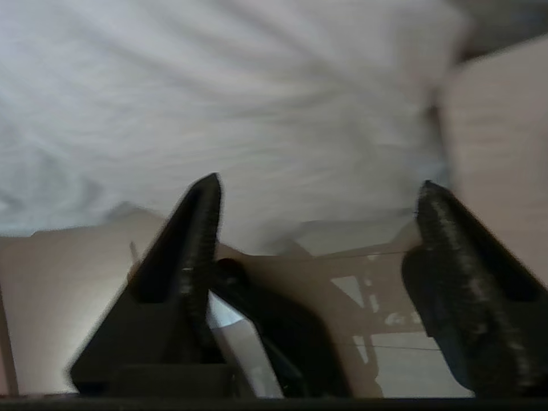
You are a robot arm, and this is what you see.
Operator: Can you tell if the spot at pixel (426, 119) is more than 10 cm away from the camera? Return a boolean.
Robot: True
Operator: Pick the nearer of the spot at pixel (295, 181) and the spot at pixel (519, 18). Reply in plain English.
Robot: In the depth comparison of the spot at pixel (295, 181) and the spot at pixel (519, 18), the closer one is the spot at pixel (519, 18).
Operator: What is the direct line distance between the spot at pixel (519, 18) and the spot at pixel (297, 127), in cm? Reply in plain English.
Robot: The estimated distance from the spot at pixel (297, 127) to the spot at pixel (519, 18) is 14.6 cm.
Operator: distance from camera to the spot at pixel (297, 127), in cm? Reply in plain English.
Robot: Judging by eye, the spot at pixel (297, 127) is 25.3 cm from the camera.
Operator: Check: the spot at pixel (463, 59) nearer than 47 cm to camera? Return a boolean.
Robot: True
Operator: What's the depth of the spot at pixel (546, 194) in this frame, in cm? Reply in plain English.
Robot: The camera is separated from the spot at pixel (546, 194) by 19.4 cm.
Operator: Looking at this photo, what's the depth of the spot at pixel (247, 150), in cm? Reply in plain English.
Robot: The spot at pixel (247, 150) lies at roughly 27.2 cm from the camera.
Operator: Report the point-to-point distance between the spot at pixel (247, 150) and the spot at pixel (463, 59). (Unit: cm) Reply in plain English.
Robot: The Euclidean distance from the spot at pixel (247, 150) to the spot at pixel (463, 59) measures 15.1 cm.
